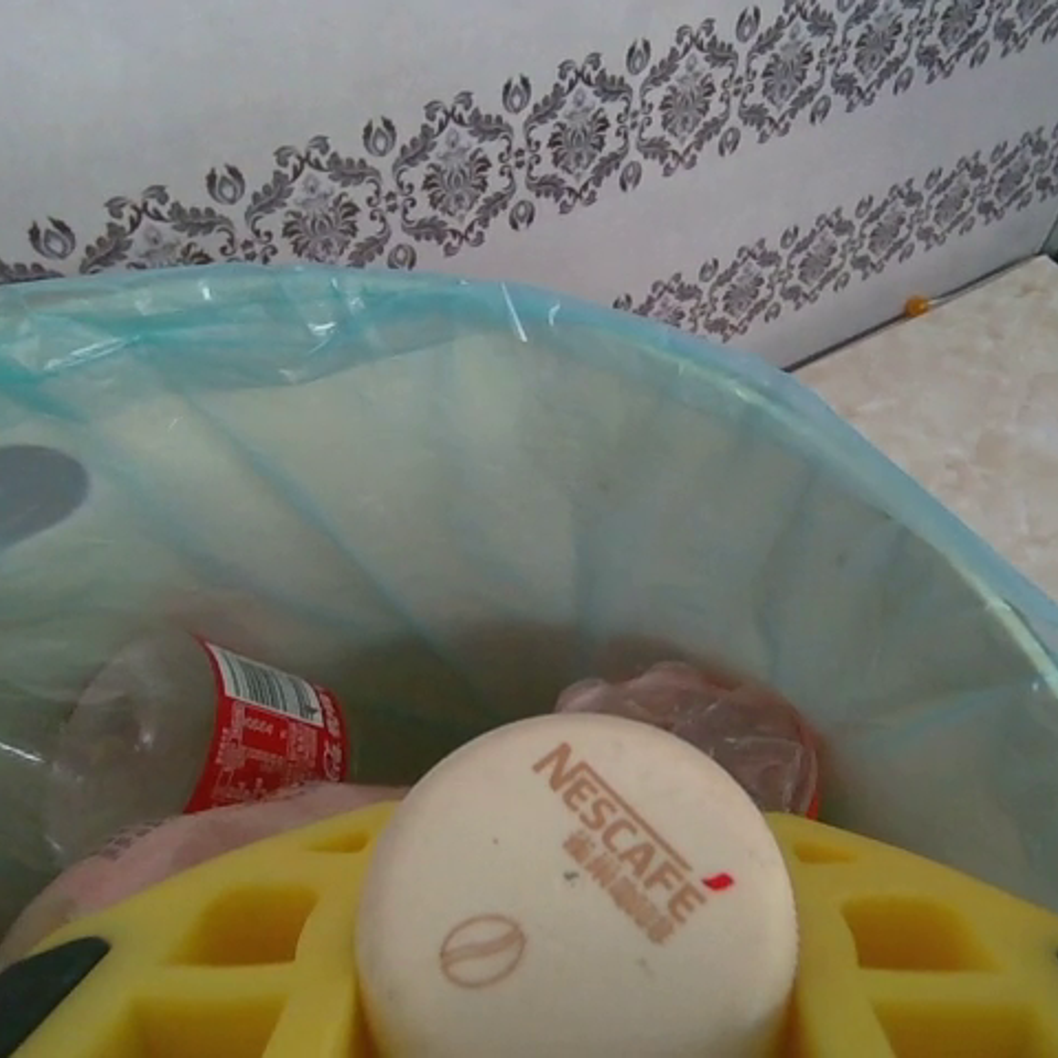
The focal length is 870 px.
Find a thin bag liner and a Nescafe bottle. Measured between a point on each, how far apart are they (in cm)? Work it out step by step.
Thin bag liner: at (547, 441), depth ~ 18.7 cm
Nescafe bottle: at (578, 893), depth ~ 6.0 cm
Offset in the image plane ~ 4.6 cm
Depth offset = 18.7 - 6.0 = 12.7 cm
Total distance = sqrt(offset in the image plane**2 + depth offset**2) = sqrt(4.6**2 + 12.7**2) = 13.5 cm
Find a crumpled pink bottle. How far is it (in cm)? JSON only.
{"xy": [688, 715], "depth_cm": 20.1}
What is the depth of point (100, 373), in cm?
17.4
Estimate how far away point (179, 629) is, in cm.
23.5
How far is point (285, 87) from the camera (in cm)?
29.4
